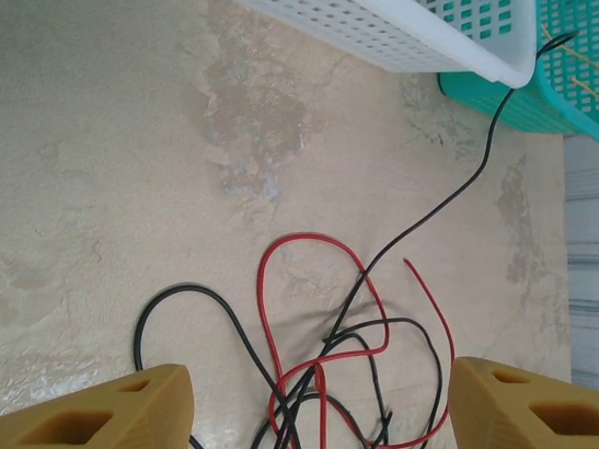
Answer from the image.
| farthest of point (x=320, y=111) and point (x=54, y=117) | point (x=320, y=111) |
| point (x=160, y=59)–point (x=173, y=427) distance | 200 mm |
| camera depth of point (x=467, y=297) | 433 mm |
